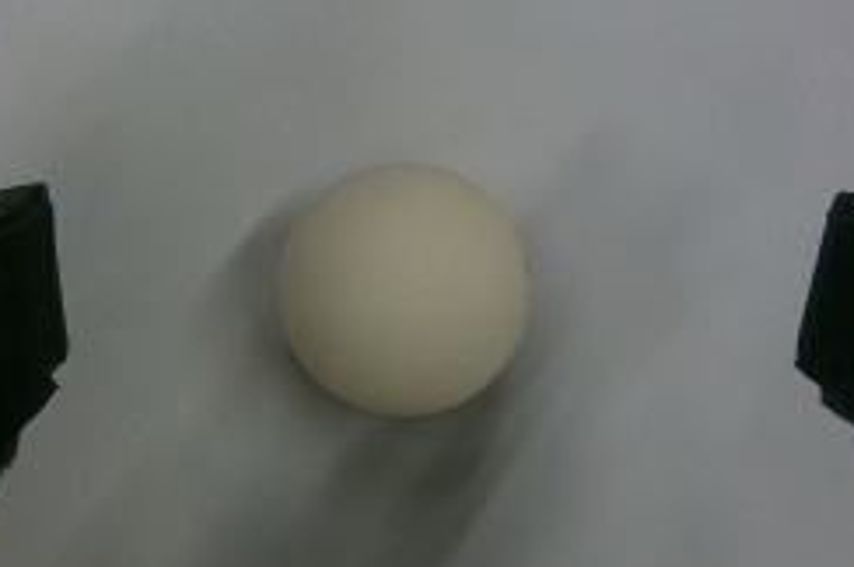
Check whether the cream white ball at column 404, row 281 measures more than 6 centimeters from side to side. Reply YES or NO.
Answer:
NO
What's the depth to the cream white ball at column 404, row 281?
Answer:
The cream white ball at column 404, row 281 sits about 106 millimeters away.
